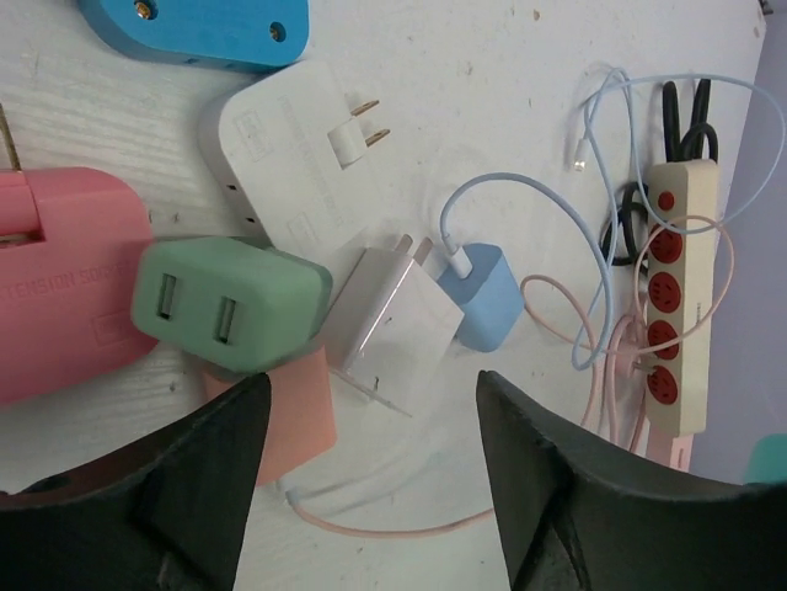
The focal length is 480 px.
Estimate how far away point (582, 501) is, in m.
0.07
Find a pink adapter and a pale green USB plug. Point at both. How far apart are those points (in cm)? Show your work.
Pink adapter: at (75, 227), depth ≈ 12.3 cm
Pale green USB plug: at (241, 307), depth ≈ 11.8 cm
Offset in the image plane ≈ 4.9 cm
Depth offset = 12.3 - 11.8 = 0.5 cm
Straight-line distance = √(offset in the image plane² + depth offset²) = √(4.9² + 0.5²) = 4.9 cm
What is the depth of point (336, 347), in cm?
19.0
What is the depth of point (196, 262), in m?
0.12
